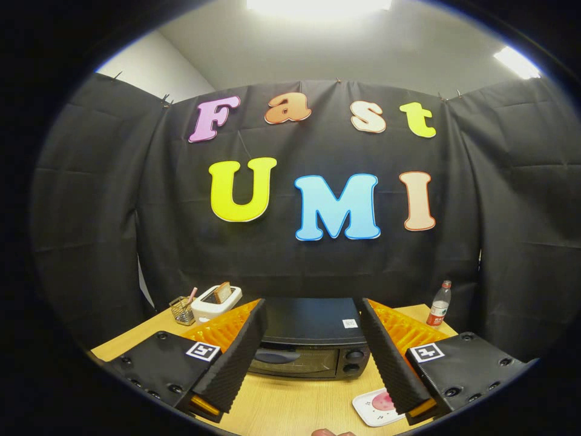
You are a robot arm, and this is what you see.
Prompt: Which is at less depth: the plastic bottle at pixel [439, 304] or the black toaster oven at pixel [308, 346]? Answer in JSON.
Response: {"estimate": "black toaster oven"}

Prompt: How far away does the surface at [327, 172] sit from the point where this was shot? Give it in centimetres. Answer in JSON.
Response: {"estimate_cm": 77.3}

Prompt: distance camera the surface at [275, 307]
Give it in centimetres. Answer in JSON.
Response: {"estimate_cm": 46.6}

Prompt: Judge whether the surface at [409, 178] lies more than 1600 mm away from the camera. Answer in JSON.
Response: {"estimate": false}

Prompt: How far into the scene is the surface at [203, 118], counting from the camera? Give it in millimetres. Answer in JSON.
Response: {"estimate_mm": 865}

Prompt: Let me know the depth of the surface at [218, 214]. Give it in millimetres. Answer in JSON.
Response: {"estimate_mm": 816}

